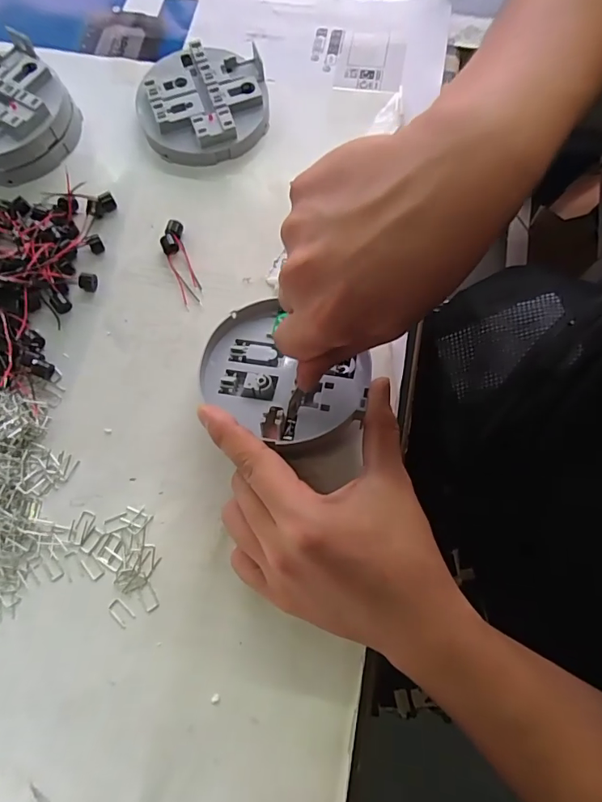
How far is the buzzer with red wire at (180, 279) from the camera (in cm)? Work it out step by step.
Endpoints: (169, 232), (197, 303)
Actual size ≈ 5.4 cm
Size in pixels = √((197 − 169)² + (303 − 232)²) = 76 px
Focal length ≈ 450 px
Depth = focal length × actual size / size in pixels = 450 × 5.4 / 76 = 32.0 cm
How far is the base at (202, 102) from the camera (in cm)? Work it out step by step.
Endpoints: (135, 102), (269, 102)
Actual size ≈ 10.6 cm
Size in pixels = 269 − 135 = 134 px
Depth = focal length × actual size / size in pixels = 450 × 10.6 / 134 = 35.6 cm
